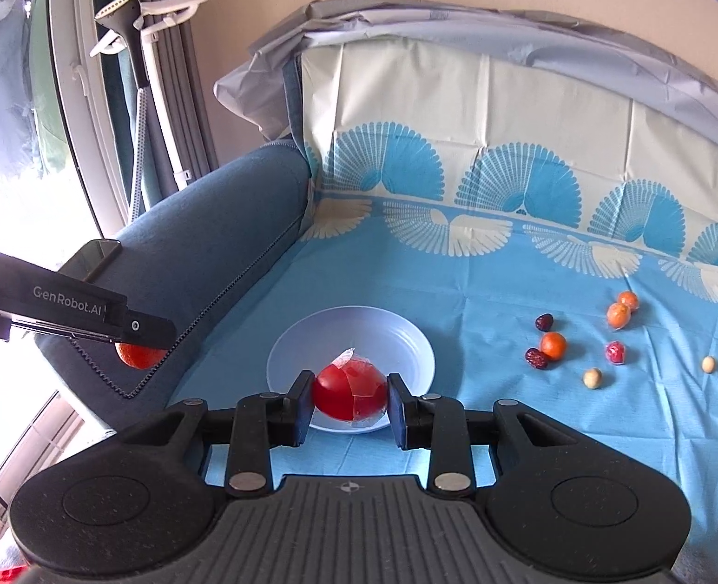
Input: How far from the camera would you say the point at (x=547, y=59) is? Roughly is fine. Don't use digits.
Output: forty-six centimetres
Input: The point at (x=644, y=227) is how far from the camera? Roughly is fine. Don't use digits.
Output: fifty-four centimetres
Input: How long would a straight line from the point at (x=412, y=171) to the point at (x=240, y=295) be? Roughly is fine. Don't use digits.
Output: forty centimetres
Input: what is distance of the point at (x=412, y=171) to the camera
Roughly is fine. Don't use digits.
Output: sixty-six centimetres
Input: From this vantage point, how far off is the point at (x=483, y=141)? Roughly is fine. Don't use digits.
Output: fifty-nine centimetres
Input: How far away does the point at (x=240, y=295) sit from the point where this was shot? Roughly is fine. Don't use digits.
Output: fifty-two centimetres
